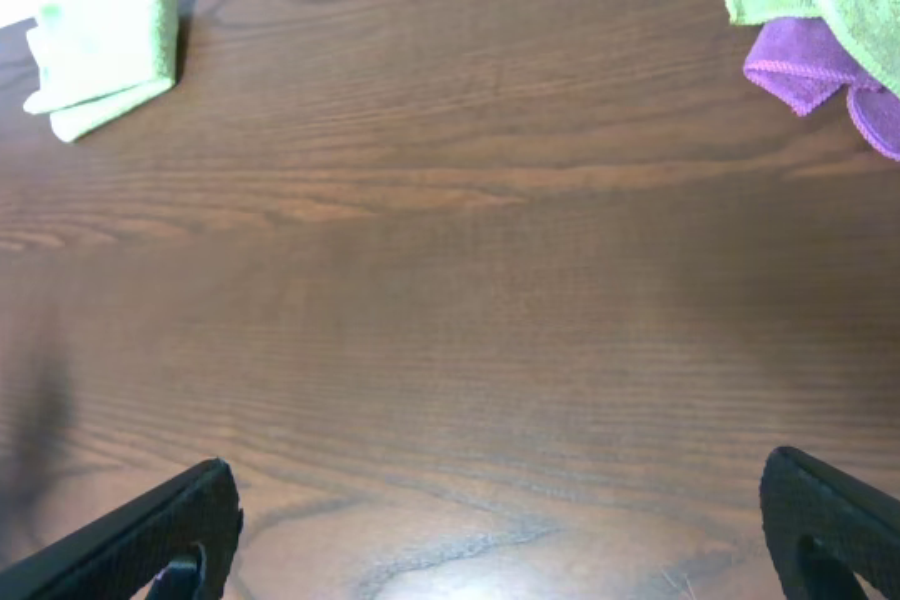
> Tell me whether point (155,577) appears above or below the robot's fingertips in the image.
below
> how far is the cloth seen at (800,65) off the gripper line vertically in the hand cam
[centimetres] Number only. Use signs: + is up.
+6.5
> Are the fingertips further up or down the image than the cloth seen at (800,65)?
down
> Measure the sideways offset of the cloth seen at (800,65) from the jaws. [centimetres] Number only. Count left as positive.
-15.8
